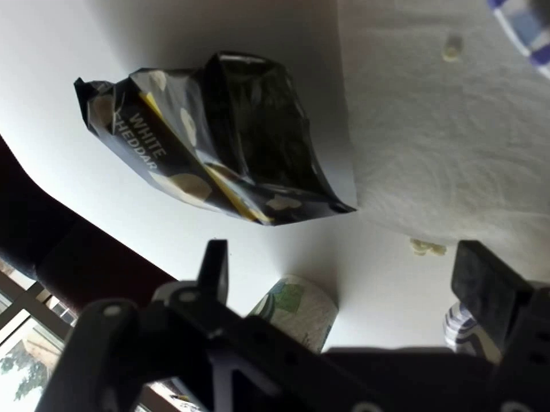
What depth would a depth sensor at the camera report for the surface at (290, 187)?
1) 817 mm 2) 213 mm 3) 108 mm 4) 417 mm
2
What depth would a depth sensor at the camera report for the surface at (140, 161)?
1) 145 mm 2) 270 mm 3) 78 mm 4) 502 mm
2
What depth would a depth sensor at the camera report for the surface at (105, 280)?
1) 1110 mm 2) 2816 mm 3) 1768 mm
1
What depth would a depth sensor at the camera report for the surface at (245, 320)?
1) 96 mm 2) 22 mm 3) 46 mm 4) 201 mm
1
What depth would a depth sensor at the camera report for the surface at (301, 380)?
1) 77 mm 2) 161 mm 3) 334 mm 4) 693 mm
1
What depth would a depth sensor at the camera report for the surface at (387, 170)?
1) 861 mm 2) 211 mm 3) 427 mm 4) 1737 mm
2
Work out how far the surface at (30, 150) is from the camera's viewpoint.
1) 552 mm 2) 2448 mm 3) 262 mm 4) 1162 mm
1
